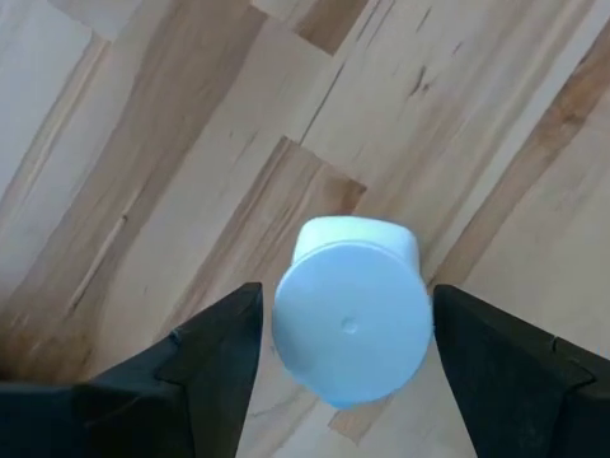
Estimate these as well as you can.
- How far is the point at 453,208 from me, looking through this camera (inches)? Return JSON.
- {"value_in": 6.7}
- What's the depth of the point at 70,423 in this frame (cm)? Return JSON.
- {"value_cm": 3.5}
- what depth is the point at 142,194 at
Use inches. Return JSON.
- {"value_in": 7.4}
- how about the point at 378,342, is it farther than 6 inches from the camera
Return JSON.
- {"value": false}
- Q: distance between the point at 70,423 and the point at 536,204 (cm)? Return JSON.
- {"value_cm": 17.8}
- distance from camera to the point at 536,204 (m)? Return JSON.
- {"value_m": 0.167}
